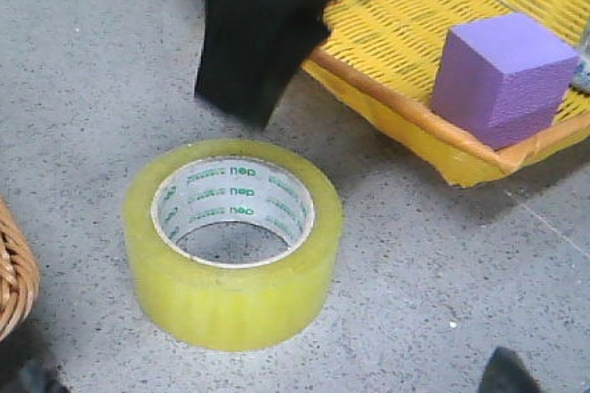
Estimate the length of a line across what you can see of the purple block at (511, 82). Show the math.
Real size ≈ 8.4 cm
Edge pixels: (442, 51), (559, 105)
Size in the image = √((559 - 442)² + (105 - 51)²) = 129 px
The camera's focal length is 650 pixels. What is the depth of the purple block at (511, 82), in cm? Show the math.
Distance = focal length · real size / size in the image = 650 · 8.4 / 129 = 42.3 cm
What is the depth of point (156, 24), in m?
0.527
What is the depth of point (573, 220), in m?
0.412
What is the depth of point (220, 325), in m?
0.314
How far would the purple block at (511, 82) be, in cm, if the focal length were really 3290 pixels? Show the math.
Distance = focal length · real size / size in the image = 3290 · 8.4 / 129 = 214.2 cm
